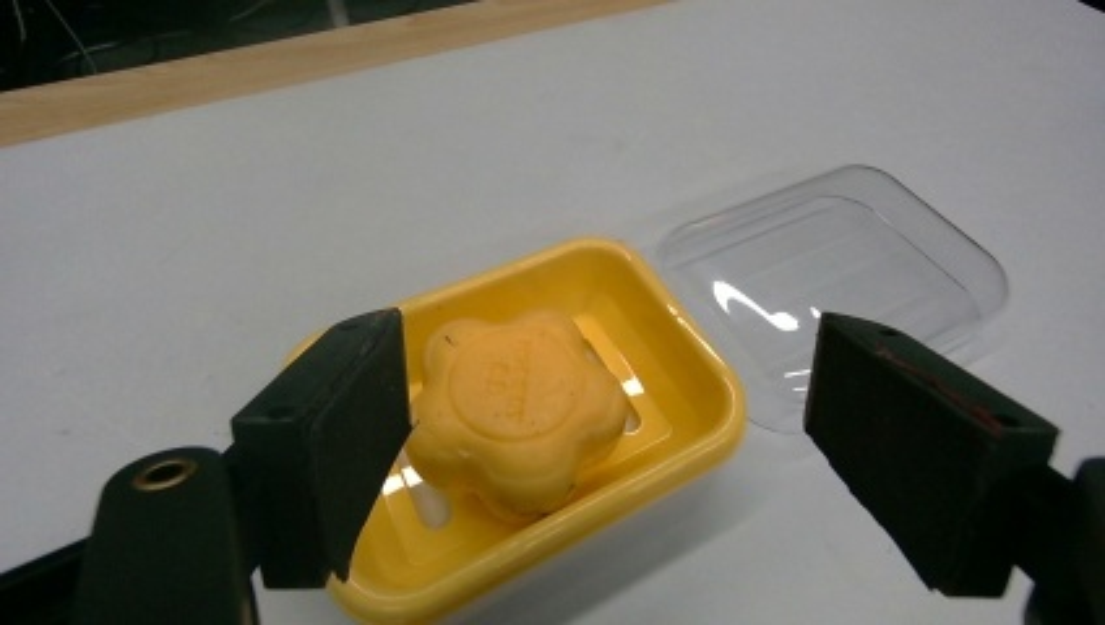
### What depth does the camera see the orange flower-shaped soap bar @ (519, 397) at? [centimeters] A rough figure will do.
16 centimeters.

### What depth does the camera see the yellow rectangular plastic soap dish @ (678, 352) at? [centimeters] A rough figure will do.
19 centimeters.

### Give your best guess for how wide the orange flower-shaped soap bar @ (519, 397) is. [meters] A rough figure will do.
0.06 meters.

